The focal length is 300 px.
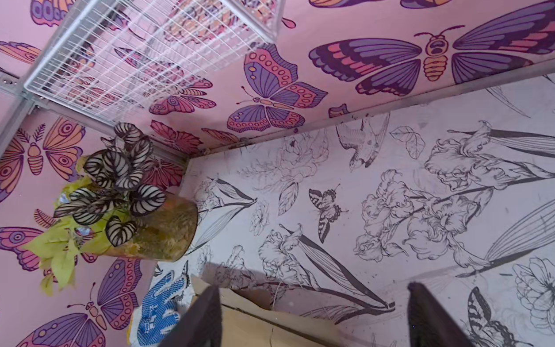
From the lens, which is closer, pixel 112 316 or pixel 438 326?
pixel 438 326

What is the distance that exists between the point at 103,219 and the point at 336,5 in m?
0.538

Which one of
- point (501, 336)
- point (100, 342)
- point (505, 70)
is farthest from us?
point (100, 342)

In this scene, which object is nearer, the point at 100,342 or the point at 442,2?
the point at 442,2

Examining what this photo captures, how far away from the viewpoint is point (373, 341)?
403mm

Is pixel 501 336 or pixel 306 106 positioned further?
pixel 306 106

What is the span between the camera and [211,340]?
96mm

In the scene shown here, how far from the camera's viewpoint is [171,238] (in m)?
0.752

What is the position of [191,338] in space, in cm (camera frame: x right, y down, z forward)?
(-2.0, 3.7, 8.2)

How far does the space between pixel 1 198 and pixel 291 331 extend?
0.668m

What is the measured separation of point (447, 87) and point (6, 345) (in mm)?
971

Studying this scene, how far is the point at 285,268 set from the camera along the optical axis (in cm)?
54.2

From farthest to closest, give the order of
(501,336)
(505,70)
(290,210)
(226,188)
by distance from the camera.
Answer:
(226,188)
(290,210)
(505,70)
(501,336)

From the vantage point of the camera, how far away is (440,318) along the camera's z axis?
3.06 inches

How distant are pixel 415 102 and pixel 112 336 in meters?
0.887

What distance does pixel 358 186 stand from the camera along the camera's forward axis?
1.590 feet

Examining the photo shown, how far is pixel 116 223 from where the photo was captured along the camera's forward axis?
0.607 meters

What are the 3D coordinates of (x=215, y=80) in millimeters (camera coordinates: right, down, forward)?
(-115, -168, 571)

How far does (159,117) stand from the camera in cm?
77.6

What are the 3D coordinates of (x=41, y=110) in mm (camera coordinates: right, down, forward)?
(-551, -146, 767)

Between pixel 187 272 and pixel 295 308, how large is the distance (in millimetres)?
333

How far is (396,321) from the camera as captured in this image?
1.275 feet

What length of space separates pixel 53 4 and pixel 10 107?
1.211 ft
